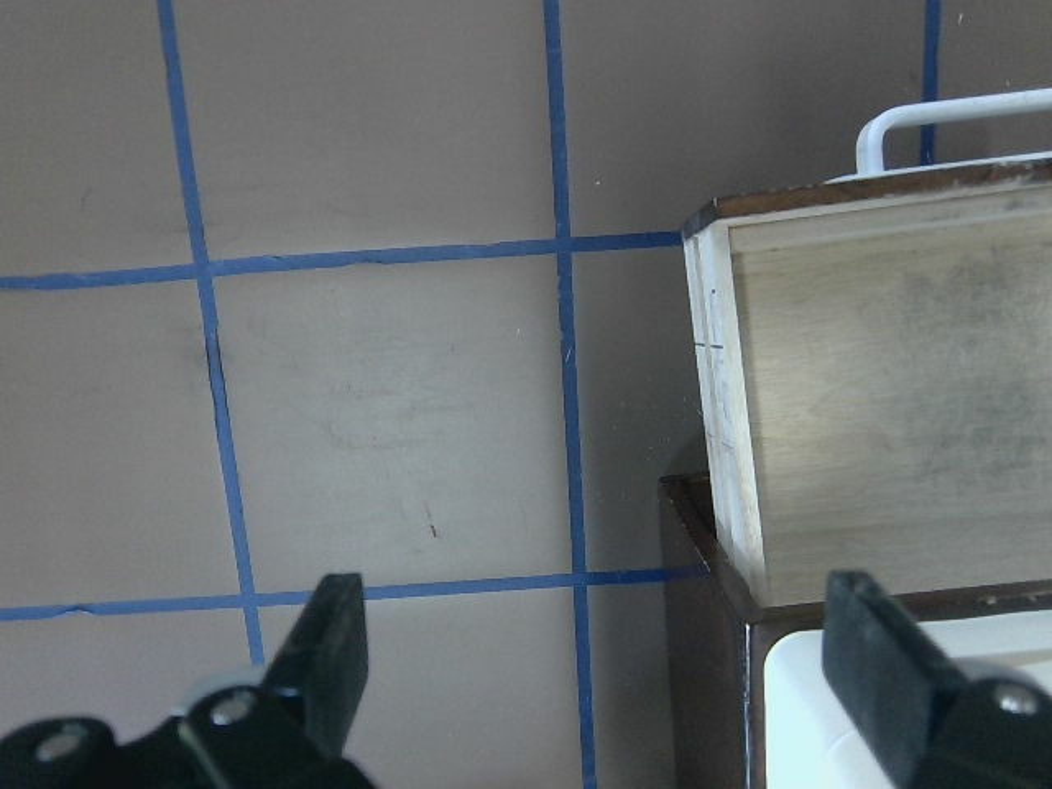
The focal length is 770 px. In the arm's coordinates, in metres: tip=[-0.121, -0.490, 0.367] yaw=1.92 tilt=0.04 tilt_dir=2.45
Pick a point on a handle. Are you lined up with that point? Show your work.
Handle: at (1021, 102)
Going straight down, the gripper lands at: (552, 348)
Error right in the image ≈ 0.221 m
Error up in the image ≈ 0.131 m
Image right, in the arm's axes = (cos(yaw), sin(yaw)) = (cos(1.92), sin(1.92)) = (-0.342, 0.940)
Image up, in the arm's axes = (-sin(yaw), cos(yaw)) = (-0.940, -0.342)
Move = error right × image right + error up × image up = 0.221 × (-0.342, 0.940) + 0.131 × (-0.940, -0.342) = (-0.199, 0.163) m
Goal = tip + move = (-0.121, -0.490) + (-0.199, 0.163) = (-0.320, -0.327) m
Distance to move = √((-0.199)² + 0.163²) = 0.257 m
Lined up (within 0.02 m)? 0.257 ≥ 0.02, so no
